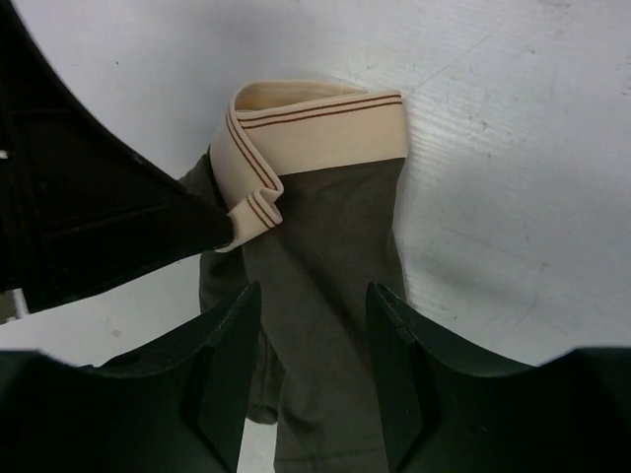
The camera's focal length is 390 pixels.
Operator: What is the projected distance from the fingertips to the cloth at <308, 155> along the approach direction?
Robot: The cloth at <308, 155>: 8.4 centimetres.
